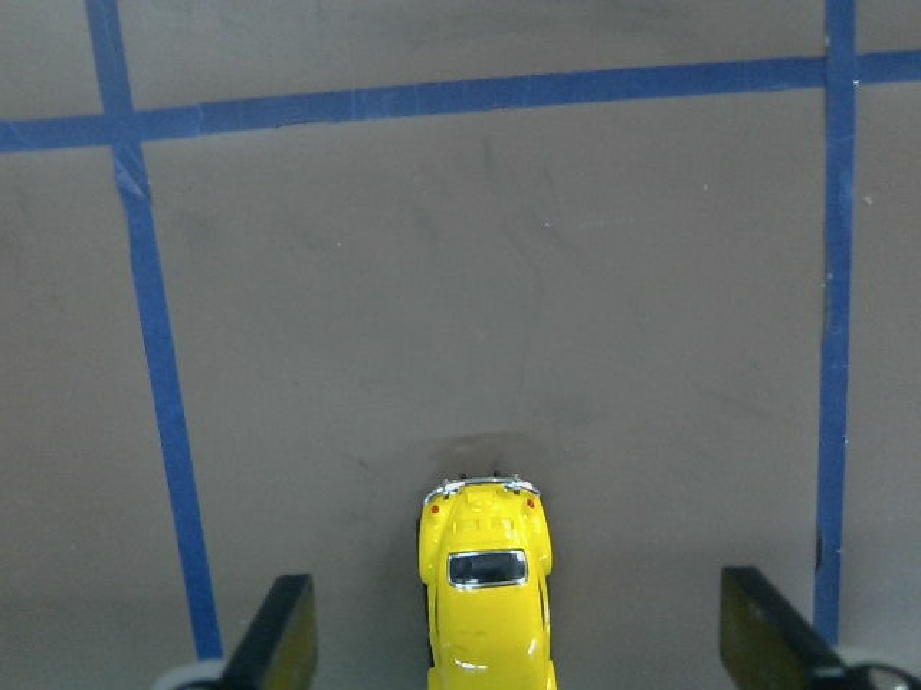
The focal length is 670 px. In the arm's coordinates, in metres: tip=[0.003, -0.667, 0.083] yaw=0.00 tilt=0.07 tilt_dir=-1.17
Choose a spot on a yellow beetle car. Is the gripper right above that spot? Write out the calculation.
Yellow beetle car: pixel (484, 535)
Going straight down, the gripper lands at: (493, 480)
Offset right in the picture ≈ -0.004 m
Offset up in the picture ≈ -0.015 m
Picture right, in the arm's axes = (cos(yaw), sin(yaw)) = (cos(0.00), sin(0.00)) = (1.000, 0.000)
Picture up, in the arm's axes = (-sin(yaw), cos(yaw)) = (0.000, 1.000)
Move = offset right × picture right + offset up × picture up = -0.004 × (1.000, 0.000) + (-0.015) × (0.000, 1.000) = (-0.004, -0.015) m
Goal = tip + move = (0.003, -0.667) + (-0.004, -0.015) = (-0.001, -0.682) m
Length of the move = √((-0.004)² + (-0.015)²) = 0.016 m
Lined up (within 0.02 m)? 0.016 < 0.02, so yes
